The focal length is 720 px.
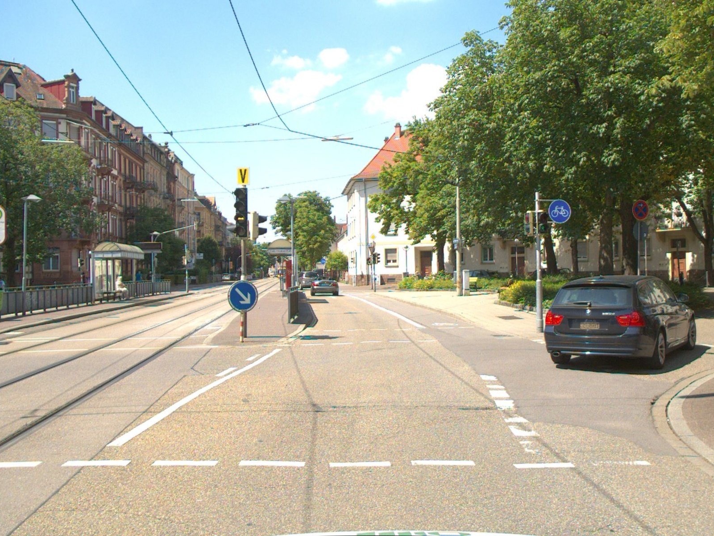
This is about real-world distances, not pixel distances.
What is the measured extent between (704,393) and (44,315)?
23160mm

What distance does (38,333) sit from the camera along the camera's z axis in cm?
2041

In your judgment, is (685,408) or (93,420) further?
(685,408)

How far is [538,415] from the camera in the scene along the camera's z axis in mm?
7832

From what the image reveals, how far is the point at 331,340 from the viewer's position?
54.9 ft

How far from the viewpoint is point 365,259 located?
72221 millimetres

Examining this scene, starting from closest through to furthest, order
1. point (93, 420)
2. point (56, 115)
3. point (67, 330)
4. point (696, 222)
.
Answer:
point (93, 420) < point (67, 330) < point (696, 222) < point (56, 115)

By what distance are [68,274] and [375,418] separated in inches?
2548

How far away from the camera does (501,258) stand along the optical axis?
66.5 metres

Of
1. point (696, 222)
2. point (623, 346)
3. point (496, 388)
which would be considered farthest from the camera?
point (696, 222)

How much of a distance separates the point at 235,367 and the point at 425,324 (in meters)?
11.3

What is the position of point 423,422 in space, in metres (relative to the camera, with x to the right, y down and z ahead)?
(0.70, 1.54, 7.53)

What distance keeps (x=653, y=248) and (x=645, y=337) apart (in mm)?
49159

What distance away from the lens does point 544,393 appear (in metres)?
9.24

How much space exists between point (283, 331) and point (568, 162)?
33.1ft

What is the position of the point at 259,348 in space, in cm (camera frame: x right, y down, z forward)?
(-200, 158, 1494)

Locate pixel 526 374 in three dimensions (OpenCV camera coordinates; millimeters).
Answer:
(2541, 1516, 10770)

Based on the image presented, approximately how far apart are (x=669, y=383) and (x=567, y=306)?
1.83 meters

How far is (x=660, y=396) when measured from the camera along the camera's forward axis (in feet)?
29.9

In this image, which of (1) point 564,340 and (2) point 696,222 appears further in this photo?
(2) point 696,222

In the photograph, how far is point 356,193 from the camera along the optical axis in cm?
7232

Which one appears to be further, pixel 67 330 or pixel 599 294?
pixel 67 330

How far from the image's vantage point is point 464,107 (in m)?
25.2
